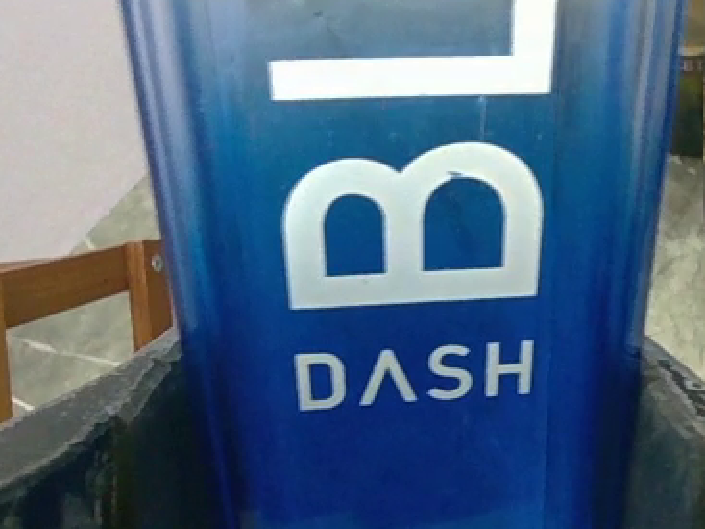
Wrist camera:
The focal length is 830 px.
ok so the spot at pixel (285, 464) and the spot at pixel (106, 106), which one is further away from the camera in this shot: In terms of distance to the camera, between the spot at pixel (285, 464) and the spot at pixel (106, 106) the larger belongs to the spot at pixel (106, 106).
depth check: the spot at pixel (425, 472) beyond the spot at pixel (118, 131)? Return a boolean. False
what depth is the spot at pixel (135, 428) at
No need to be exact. From the viewpoint of this photo, the spot at pixel (135, 428) is 0.10 m away.
